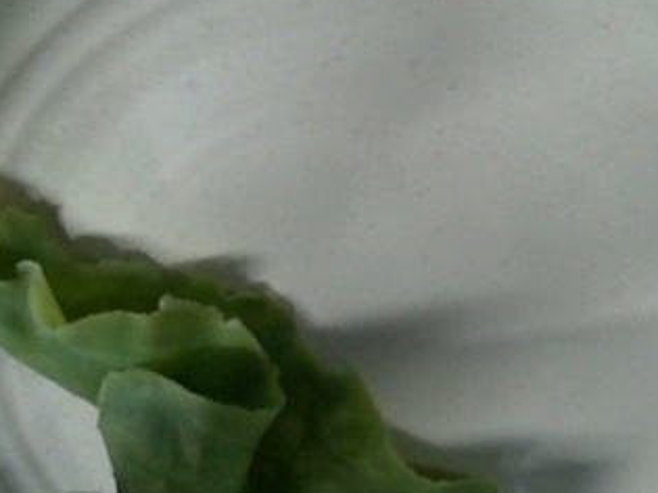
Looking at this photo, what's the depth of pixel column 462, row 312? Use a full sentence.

The scene depth at pixel column 462, row 312 is 13.5cm.

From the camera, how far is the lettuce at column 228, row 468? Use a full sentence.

The range from the camera to the lettuce at column 228, row 468 is 13.1cm.

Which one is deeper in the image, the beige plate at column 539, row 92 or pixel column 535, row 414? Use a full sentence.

Between the beige plate at column 539, row 92 and pixel column 535, row 414, the one that lies farther from the camera is pixel column 535, row 414.

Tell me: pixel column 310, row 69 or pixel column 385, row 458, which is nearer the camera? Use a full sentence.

Out of pixel column 310, row 69 and pixel column 385, row 458, closest to the camera is pixel column 310, row 69.

